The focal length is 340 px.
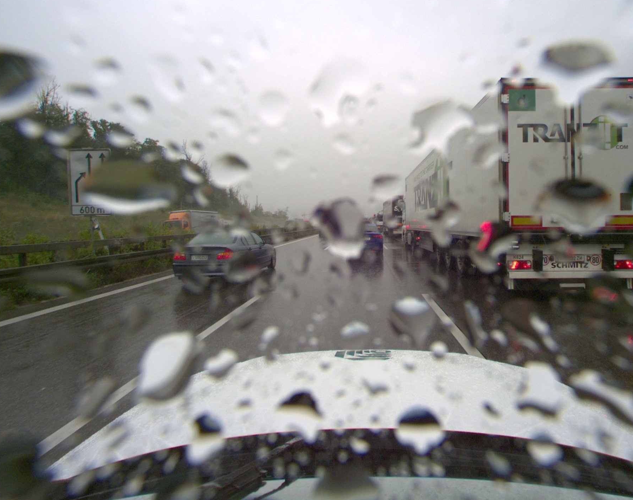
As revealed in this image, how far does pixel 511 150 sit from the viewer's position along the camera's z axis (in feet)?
18.2

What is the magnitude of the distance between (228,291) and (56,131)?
7359mm

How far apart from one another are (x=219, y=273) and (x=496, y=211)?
603cm

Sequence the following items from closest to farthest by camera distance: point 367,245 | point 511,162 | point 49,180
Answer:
point 511,162
point 49,180
point 367,245

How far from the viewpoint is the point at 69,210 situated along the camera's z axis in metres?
11.3

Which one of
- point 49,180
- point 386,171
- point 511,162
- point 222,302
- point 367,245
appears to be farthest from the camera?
point 386,171

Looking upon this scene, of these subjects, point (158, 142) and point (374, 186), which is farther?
point (374, 186)

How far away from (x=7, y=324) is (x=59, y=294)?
8.79ft

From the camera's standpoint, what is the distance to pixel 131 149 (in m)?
11.3

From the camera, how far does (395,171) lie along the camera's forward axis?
1172 inches

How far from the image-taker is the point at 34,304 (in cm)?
798

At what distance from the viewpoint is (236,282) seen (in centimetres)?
833

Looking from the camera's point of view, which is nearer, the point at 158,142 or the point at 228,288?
the point at 228,288

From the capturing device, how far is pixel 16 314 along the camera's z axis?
7.15m

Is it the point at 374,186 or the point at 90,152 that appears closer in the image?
the point at 90,152

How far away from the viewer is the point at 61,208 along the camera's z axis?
36.3ft

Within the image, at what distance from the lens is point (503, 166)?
221 inches

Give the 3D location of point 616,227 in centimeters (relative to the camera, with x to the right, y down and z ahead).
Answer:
(527, -37, 537)

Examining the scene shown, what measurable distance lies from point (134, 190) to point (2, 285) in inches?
170

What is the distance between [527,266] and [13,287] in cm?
1124

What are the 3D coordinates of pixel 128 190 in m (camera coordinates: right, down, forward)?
(-5.80, -1.89, 11.52)

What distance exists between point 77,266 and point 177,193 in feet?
12.2

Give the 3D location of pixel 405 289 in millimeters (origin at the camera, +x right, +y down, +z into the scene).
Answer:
(8092, 3480, 30062)
